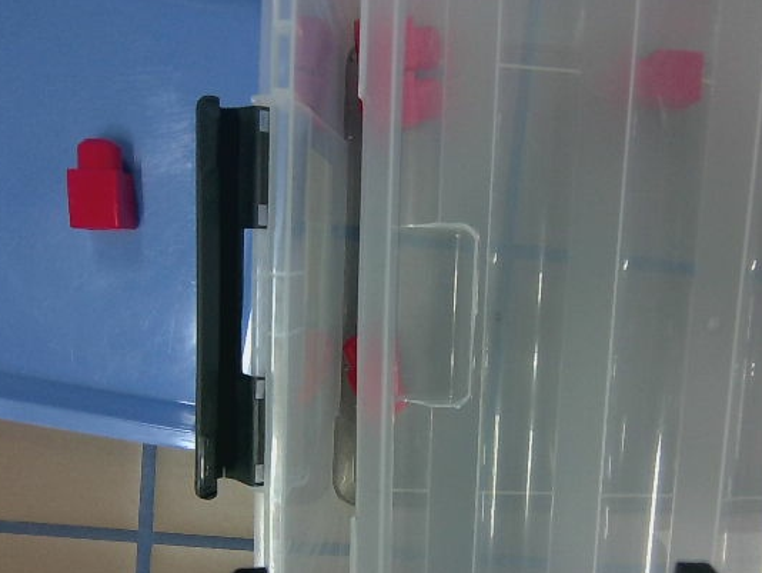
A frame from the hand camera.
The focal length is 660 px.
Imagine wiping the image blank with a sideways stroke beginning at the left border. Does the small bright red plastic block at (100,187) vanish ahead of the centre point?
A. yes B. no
A
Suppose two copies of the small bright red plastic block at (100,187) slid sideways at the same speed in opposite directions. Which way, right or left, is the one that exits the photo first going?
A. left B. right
A
